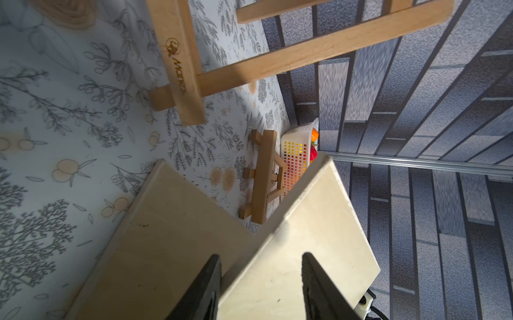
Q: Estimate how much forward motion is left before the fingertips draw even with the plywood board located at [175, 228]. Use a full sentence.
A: The axial distance from the jaws to the plywood board located at [175, 228] is 9.0 cm.
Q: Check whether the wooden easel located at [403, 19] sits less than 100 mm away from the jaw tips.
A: No
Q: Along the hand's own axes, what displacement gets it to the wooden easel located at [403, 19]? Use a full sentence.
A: Measured from the fingertips in the gripper frame, the wooden easel located at [403, 19] lies 12.3 cm to the right, 11.9 cm up and 12.5 cm forward.
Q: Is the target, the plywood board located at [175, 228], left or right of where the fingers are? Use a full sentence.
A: To reach the plywood board located at [175, 228], the hand has to go left.
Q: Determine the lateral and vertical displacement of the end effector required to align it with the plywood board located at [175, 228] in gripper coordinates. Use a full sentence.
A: To center the plywood board located at [175, 228] on the tool axis, the gripper moves 9.7 cm to the left and 7.3 cm down.
